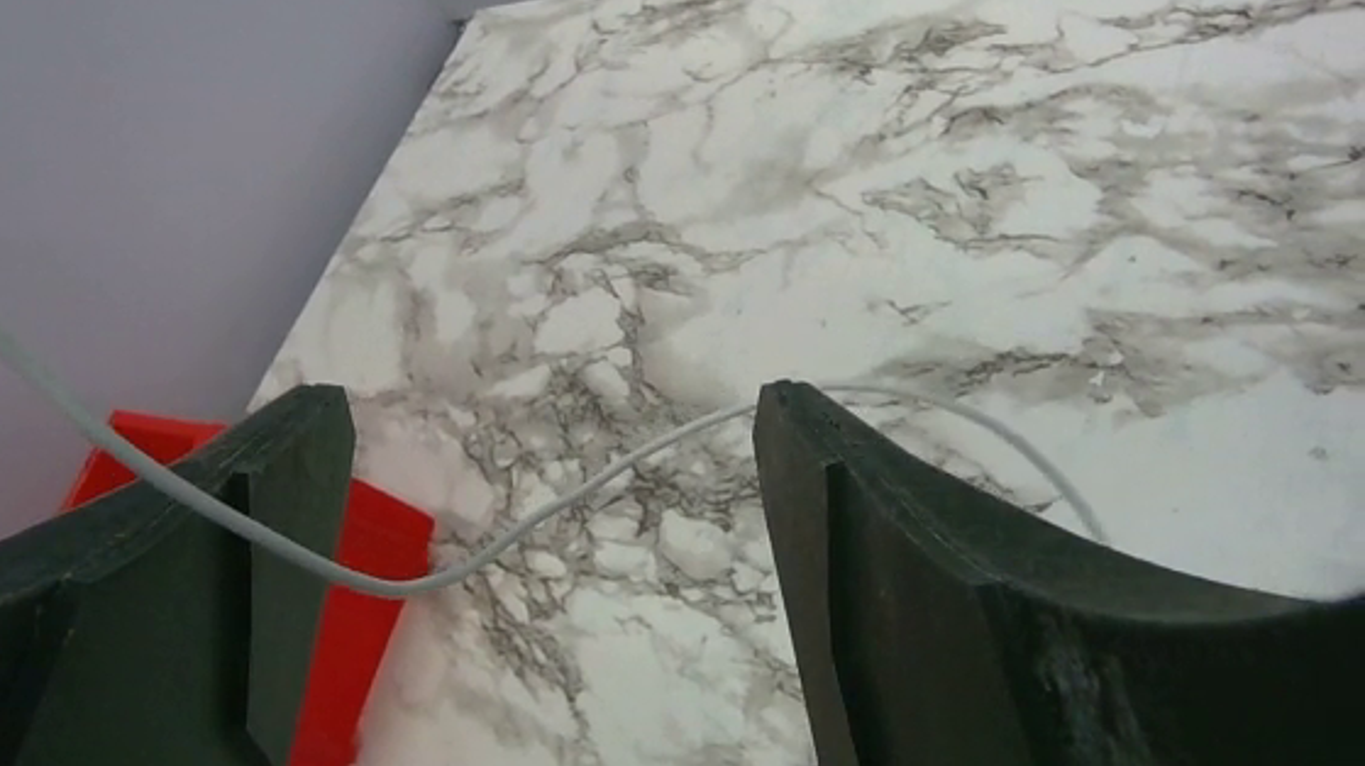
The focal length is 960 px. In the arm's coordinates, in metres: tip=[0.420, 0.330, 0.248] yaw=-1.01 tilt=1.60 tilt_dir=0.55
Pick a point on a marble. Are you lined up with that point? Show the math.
Marble: pixel (1031, 167)
Where the gripper would land if it went straight down: (997, 758)
Error right in the image: about 0.077 m
Error up in the image: about 0.211 m
Image right, in the arm's axes = (cos(yaw), sin(yaw)) = (cos(-1.01), sin(-1.01)) = (0.532, -0.847)
Image up, in the arm's axes = (-sin(yaw), cos(yaw)) = (0.847, 0.532)
Move = error right * image right + error up * image up = 0.077 * (0.532, -0.847) + 0.211 * (0.847, 0.532) = (0.220, 0.047) m
Target = tip + move = (0.420, 0.330) + (0.220, 0.047) = (0.640, 0.377) m
Distance to move = sqrt(0.220^2 + 0.047^2) = 0.225 m
Lined up (within 0.02 m)? 0.225 >= 0.02, so no
